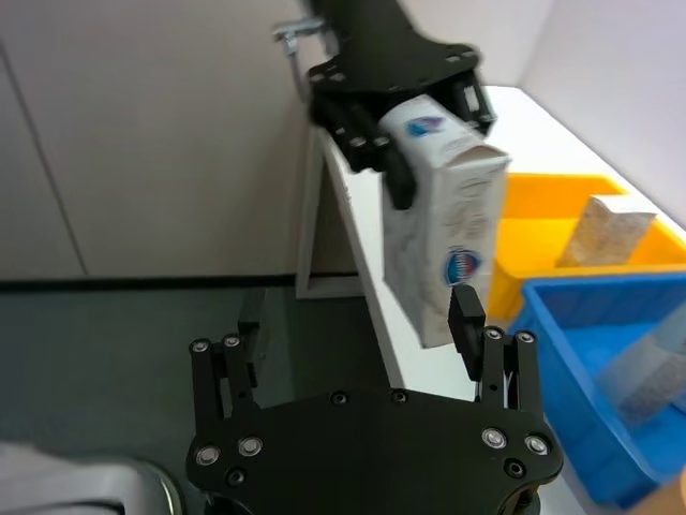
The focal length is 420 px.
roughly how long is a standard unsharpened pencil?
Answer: a standard new pencil is about 19 centimetres long.
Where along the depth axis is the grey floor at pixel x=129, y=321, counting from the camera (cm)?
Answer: 121.6
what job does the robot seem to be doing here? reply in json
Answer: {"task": "moving or sorting a carton near the bins", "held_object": "pale carton"}
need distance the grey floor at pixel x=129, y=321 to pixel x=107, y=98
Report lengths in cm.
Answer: 63.1
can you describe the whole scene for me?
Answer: a black gripper at the top is holding a pale carton over the edge of a white table, while another black gripper sits open at the bottom of the view. on the right there's a yellow bin and a blue bin, each with something inside. the background is plain pale walls and a dark grey-green floor.
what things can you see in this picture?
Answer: there are two black grippers, a pale carton, a yellow bin and a blue bin with things in them, a white table, and a grey floor.
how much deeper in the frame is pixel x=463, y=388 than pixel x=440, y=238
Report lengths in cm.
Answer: 21.0
